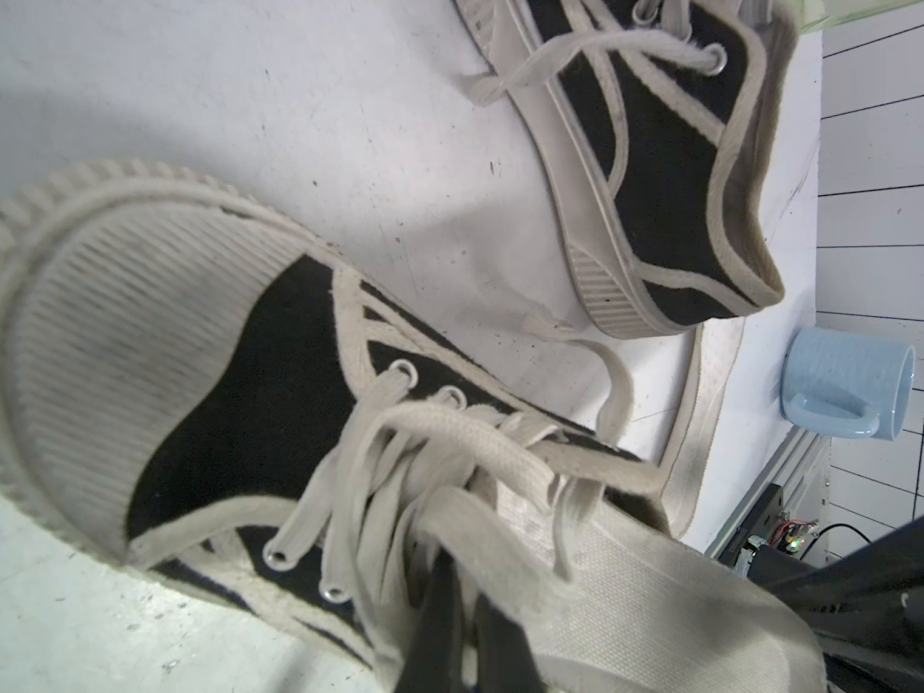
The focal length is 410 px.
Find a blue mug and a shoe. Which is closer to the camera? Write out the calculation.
Blue mug: at (849, 375), depth ≈ 38.0 cm
Shoe: at (642, 87), depth ≈ 13.5 cm
Depths: 13.5 < 38.0
Closer: shoe
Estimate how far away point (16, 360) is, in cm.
7.7
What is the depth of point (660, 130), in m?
0.140
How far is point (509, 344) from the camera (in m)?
0.194
